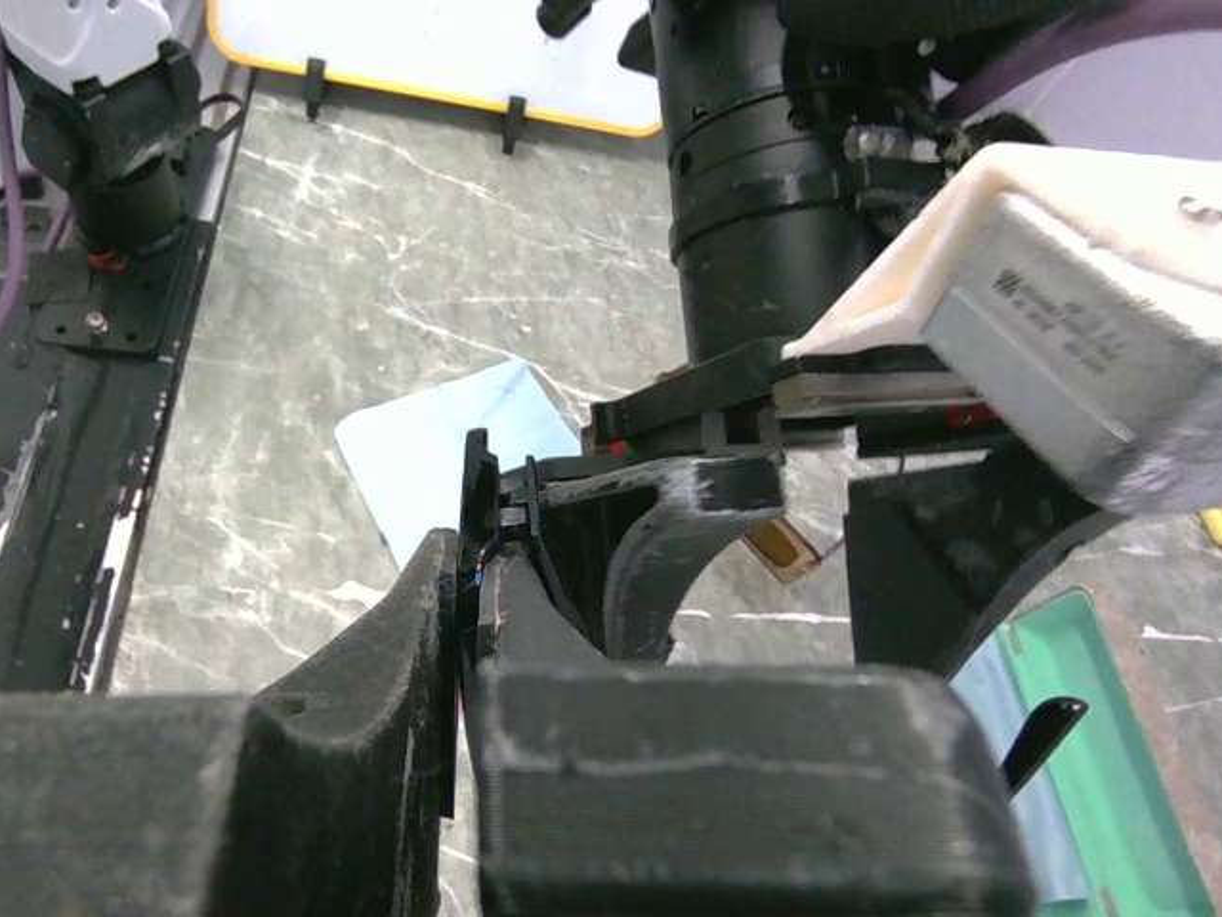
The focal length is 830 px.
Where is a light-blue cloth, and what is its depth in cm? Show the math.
Location: (401, 438)
Opposite edges: (365, 498), (540, 384)
Span in the image = √((540 - 365)² + (498 - 384)²) = 209 px
Real span ≈ 13.5 cm
Distance = focal length · real span / span in the image = 830 · 13.5 / 209 = 53.6 cm
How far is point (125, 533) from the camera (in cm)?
44.5
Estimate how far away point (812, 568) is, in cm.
47.7
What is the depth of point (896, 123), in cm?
18.1
